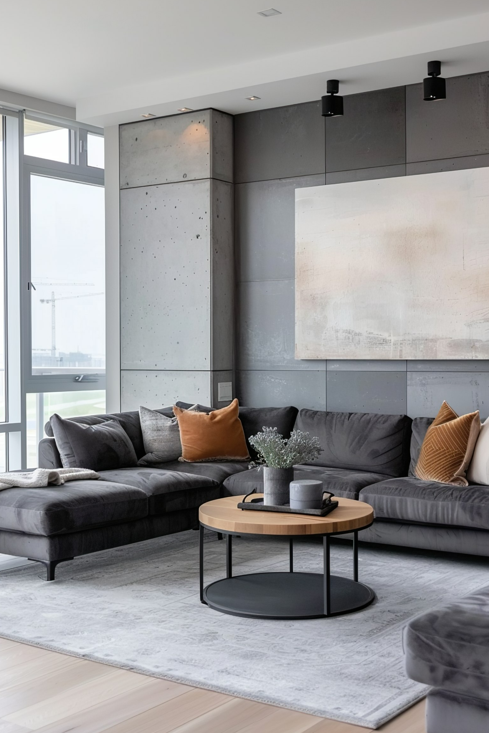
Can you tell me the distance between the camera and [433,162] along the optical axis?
226 inches

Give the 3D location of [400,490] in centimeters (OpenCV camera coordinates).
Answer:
(90, 71, 480)

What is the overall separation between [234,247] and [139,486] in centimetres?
253

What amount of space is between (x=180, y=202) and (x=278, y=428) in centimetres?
200

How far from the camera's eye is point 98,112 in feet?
22.0

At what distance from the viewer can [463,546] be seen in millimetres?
4566

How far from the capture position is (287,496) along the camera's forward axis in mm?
4101

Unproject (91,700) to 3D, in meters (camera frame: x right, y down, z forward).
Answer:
(-0.51, 1.12, 2.81)

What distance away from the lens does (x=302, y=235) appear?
6.30 m

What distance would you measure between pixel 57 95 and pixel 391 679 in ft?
17.7

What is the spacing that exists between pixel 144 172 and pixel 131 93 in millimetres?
651

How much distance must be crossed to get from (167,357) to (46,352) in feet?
3.71

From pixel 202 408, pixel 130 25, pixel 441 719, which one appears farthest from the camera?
pixel 202 408

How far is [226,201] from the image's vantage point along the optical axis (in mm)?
6672

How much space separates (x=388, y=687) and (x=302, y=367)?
3.65 meters

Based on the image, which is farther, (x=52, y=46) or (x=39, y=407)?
(x=39, y=407)

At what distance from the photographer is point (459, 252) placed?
557 cm

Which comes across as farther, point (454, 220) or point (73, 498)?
point (454, 220)

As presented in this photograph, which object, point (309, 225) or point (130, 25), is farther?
point (309, 225)

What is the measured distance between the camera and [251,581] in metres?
4.24

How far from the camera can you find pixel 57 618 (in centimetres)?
369

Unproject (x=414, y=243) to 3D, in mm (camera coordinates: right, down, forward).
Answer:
(1167, -846, 5763)

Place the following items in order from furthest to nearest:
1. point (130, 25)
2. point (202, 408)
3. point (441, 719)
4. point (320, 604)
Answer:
point (202, 408)
point (130, 25)
point (320, 604)
point (441, 719)
